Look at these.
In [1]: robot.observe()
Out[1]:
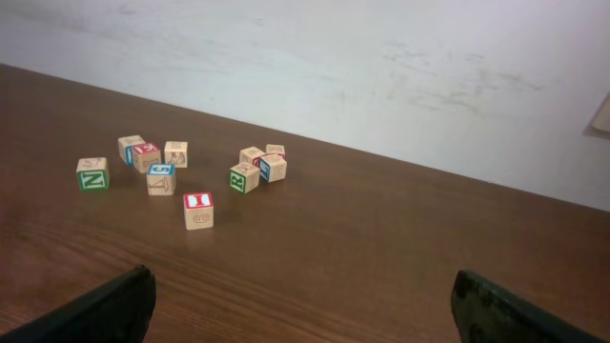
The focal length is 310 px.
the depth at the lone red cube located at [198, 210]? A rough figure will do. From the viewpoint of this photo, the lone red cube located at [198, 210] is 34 cm away.
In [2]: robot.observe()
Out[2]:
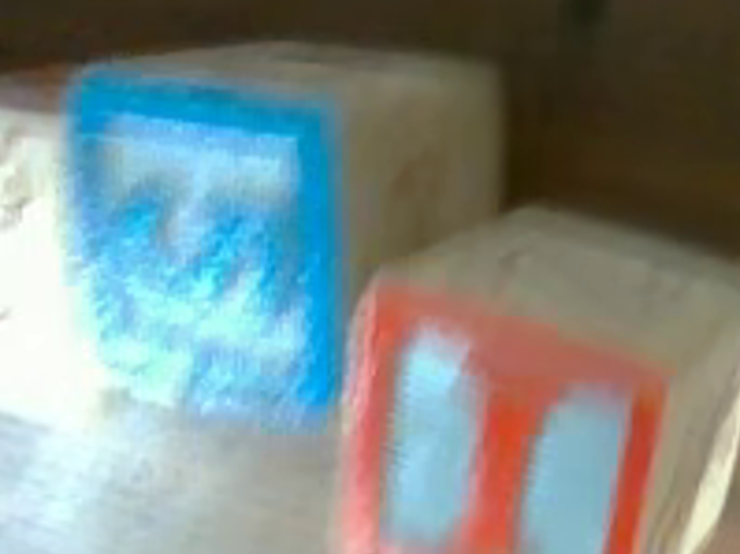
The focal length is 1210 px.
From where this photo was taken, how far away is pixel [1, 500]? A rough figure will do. Pixel [1, 500] appears at a camera distance of 20 cm.
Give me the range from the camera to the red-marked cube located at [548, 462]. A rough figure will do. Looking through the camera, the red-marked cube located at [548, 462] is about 10 cm away.
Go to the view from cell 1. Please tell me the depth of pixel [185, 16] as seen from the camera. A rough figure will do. The range from the camera to pixel [185, 16] is 59 cm.
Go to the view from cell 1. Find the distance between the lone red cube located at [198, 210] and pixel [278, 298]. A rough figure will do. Pixel [278, 298] lies at a distance from the lone red cube located at [198, 210] of about 13 cm.
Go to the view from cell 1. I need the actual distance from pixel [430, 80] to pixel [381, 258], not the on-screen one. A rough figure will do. The segment joining pixel [430, 80] and pixel [381, 258] has a length of 34 cm.
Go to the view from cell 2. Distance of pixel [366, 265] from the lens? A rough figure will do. Looking through the camera, pixel [366, 265] is about 11 cm away.
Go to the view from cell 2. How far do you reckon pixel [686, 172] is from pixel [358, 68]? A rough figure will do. Going straight from pixel [686, 172] to pixel [358, 68] covers 4 cm.
